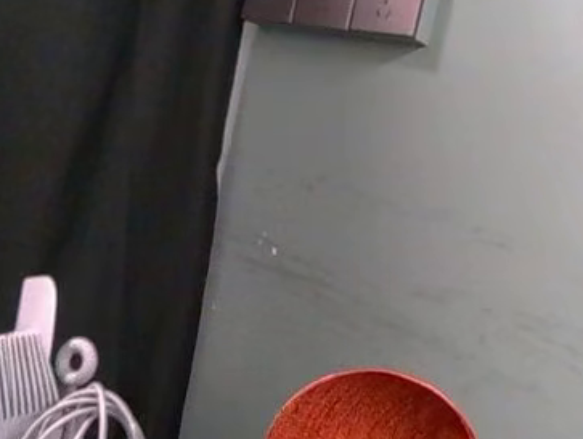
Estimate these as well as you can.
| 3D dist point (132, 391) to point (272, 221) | 33.1 centimeters |
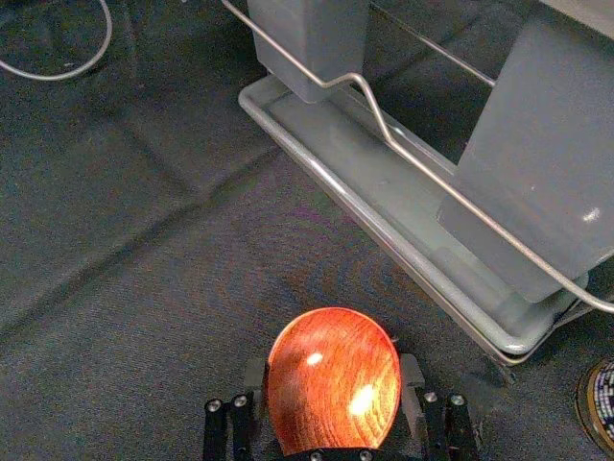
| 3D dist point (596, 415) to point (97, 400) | 23.4 centimeters |
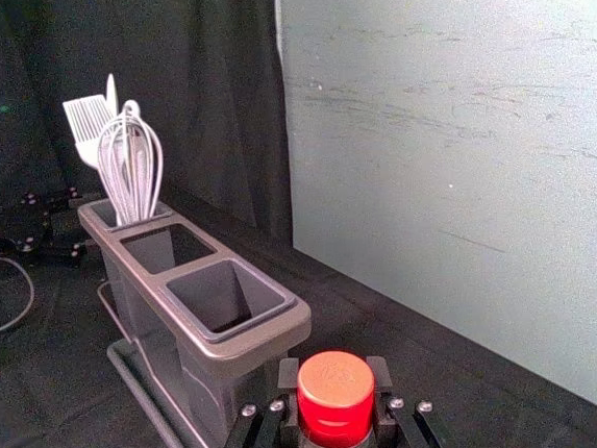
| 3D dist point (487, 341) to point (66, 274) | 71.2 centimeters |
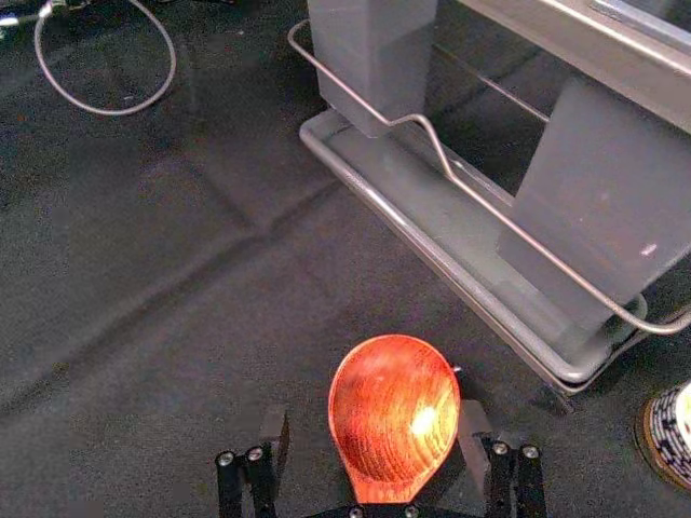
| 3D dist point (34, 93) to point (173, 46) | 12.5 centimeters |
